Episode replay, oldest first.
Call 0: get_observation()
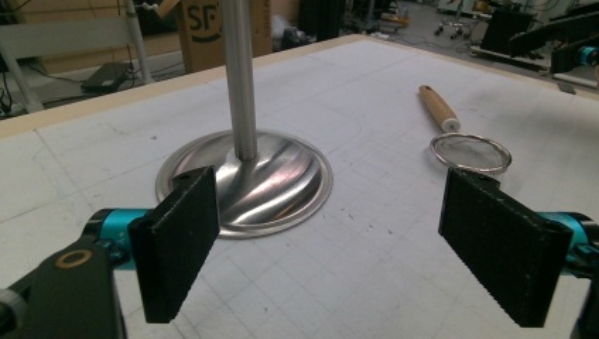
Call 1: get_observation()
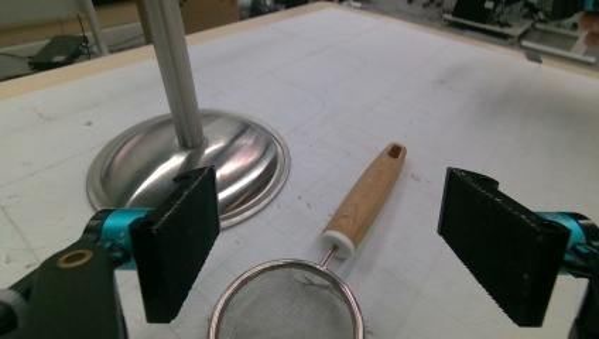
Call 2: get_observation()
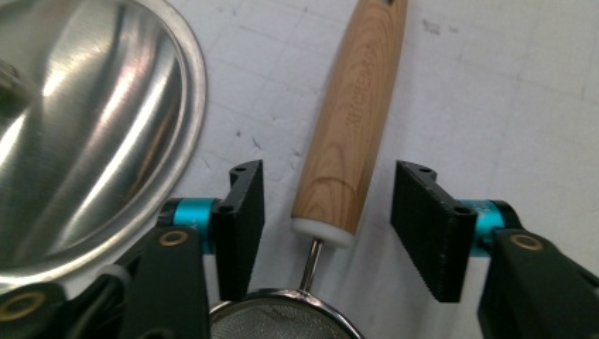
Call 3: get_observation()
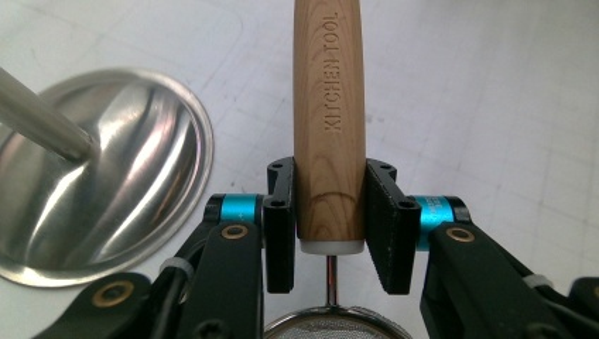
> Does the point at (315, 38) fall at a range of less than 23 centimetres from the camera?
yes
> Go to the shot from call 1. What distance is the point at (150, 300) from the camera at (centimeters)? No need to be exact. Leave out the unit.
7
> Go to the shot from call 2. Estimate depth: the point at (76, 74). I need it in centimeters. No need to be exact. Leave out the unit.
13
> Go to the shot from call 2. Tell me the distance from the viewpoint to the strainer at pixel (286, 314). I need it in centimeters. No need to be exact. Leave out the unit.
9
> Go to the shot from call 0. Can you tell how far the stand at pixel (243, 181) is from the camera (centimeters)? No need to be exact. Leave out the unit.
24
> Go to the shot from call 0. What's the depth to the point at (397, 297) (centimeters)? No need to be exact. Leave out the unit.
18
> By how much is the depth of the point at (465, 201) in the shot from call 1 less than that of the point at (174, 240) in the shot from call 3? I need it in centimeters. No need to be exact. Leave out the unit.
8
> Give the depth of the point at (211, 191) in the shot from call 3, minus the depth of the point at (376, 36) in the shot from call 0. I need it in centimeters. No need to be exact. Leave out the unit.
-294
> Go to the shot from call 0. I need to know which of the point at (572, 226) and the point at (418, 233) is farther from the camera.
point at (418, 233)
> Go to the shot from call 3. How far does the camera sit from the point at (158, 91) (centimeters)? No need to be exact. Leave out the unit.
21
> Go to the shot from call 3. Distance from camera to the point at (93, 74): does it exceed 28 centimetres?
no
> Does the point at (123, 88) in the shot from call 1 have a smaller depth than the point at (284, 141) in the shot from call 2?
no
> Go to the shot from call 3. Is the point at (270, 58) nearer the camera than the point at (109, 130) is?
no
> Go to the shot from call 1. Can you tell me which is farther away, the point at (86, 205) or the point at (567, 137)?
point at (567, 137)
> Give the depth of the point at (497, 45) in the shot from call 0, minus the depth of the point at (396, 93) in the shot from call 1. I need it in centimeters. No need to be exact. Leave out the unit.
239
